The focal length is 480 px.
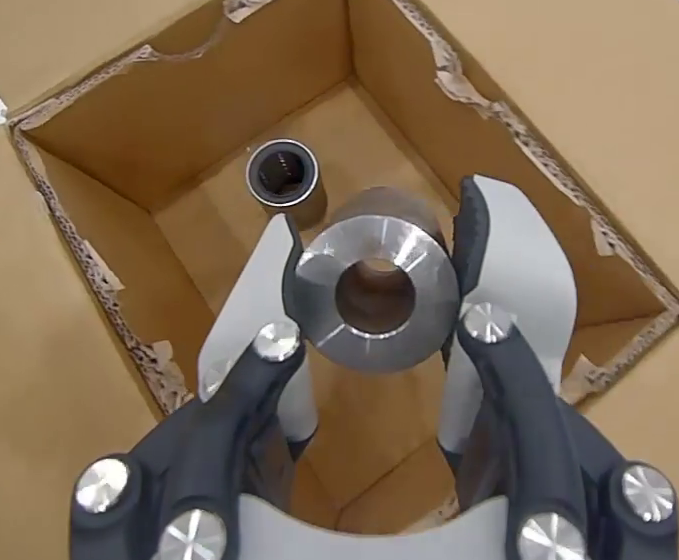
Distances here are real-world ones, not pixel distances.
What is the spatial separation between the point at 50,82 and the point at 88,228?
0.085 metres

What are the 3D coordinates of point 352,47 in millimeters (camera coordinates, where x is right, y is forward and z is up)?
(7, 382, 196)

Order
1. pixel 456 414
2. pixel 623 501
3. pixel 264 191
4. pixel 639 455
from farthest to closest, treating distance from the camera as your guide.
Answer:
pixel 264 191 > pixel 639 455 > pixel 456 414 > pixel 623 501

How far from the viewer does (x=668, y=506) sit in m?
0.067

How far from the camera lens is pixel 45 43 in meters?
0.263

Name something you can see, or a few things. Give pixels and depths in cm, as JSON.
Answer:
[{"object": "box floor", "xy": [357, 135], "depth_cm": 41.0}, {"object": "bore", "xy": [377, 295], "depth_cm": 10.9}]

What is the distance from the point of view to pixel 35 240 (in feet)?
0.822

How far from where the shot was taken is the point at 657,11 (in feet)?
0.781

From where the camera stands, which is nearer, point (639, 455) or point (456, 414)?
point (456, 414)

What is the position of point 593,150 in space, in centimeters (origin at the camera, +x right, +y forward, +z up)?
(13.1, 22.9, 6.7)

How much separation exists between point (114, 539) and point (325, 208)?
0.337m

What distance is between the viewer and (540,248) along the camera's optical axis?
93mm

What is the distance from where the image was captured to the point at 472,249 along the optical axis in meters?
0.094

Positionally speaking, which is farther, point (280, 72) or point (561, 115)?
point (280, 72)

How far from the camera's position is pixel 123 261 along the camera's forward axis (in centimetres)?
29.4

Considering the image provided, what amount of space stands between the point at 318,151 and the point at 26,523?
30.7cm

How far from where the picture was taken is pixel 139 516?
77 mm

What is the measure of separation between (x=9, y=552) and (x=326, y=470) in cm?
19.6
